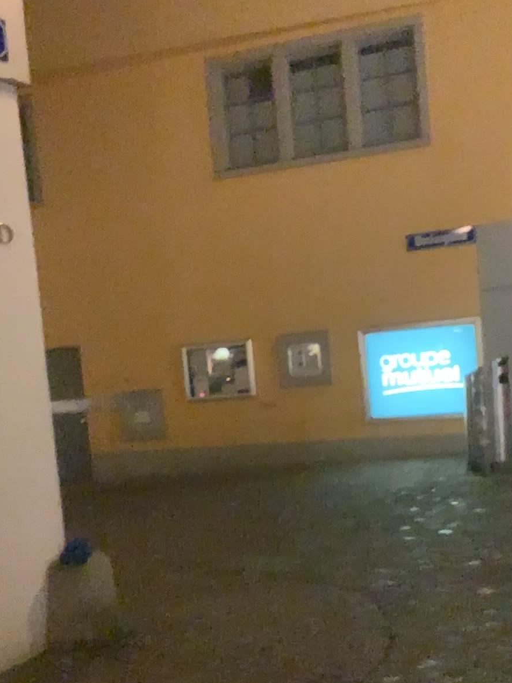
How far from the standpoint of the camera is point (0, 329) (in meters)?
4.87

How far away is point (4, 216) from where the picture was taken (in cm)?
493

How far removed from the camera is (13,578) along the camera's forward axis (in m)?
4.79

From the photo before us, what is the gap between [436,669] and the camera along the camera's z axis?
412 centimetres

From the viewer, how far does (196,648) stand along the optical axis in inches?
186

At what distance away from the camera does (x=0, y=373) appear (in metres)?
4.86

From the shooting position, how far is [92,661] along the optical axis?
4620 millimetres
